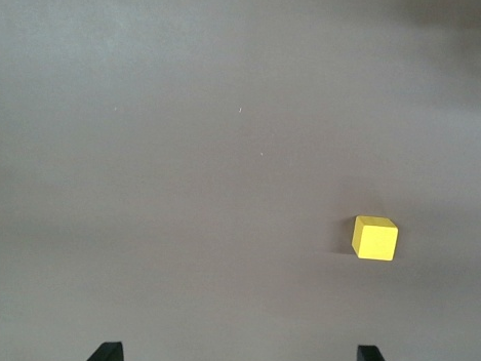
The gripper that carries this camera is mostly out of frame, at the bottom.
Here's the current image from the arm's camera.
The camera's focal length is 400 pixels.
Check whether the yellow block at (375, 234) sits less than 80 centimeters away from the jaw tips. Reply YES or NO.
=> YES
